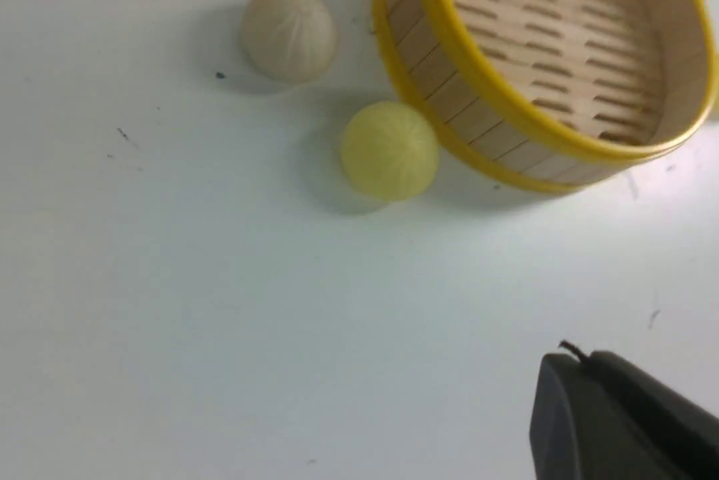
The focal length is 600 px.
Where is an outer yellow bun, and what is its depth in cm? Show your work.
Location: (390, 144)
Opposite edges: (344, 135), (437, 166)
Size in pixels = √((437 − 344)² + (166 − 135)²) = 98 px
True size ≈ 5.2 cm
Distance from the camera = focal length × true size ÷ size in pixels = 600 × 5.2 ÷ 98 = 31.8 cm
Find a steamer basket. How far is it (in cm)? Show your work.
Location: (562, 87)
Opposite edges: (400, 96), (714, 96)
Size in pixels = 714 − 400 = 314 px
True size ≈ 19.8 cm
Distance from the camera = focal length × true size ÷ size in pixels = 600 × 19.8 ÷ 314 = 37.8 cm
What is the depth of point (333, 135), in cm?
33.8
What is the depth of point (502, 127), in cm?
32.9
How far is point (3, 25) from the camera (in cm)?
28.4
